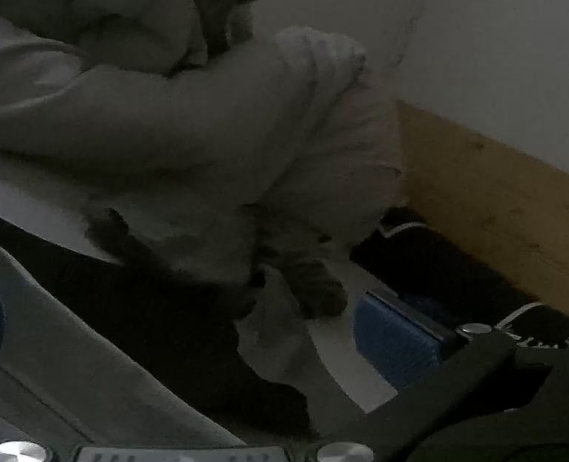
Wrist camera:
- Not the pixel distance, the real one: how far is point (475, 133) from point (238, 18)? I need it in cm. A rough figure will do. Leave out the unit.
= 76
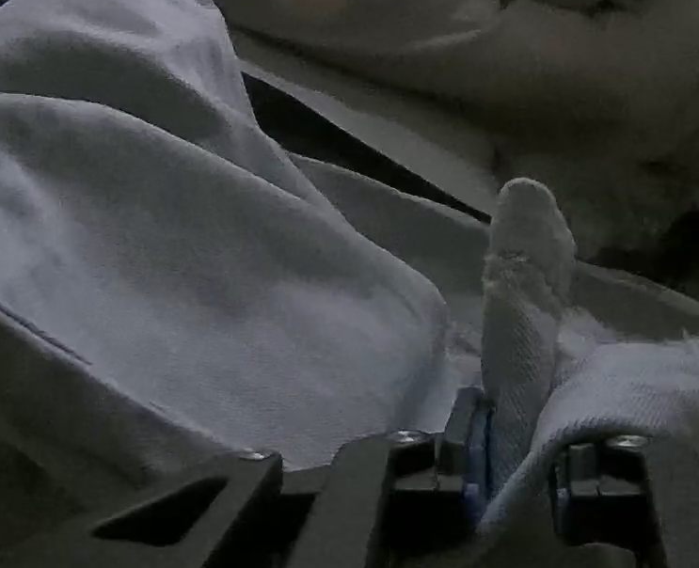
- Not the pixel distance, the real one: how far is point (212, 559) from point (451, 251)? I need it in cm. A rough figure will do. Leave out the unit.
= 33
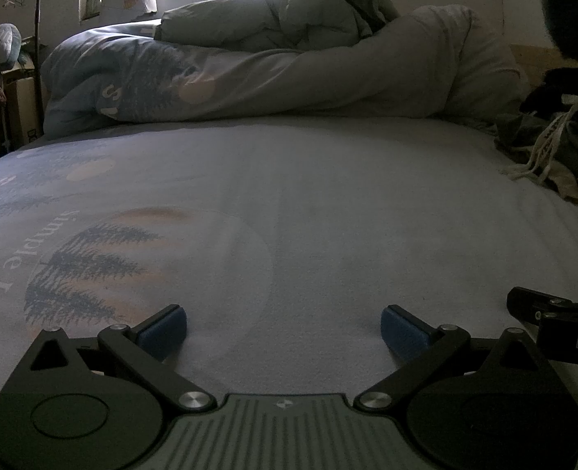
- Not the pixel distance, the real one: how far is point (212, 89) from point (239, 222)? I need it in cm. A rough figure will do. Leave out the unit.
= 47
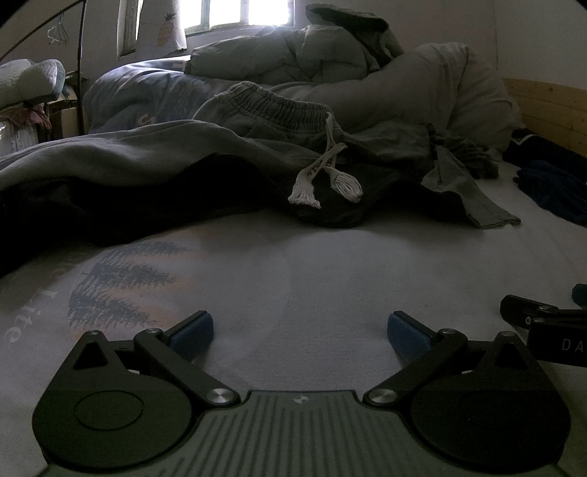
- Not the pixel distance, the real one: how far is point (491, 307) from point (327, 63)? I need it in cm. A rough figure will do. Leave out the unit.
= 71
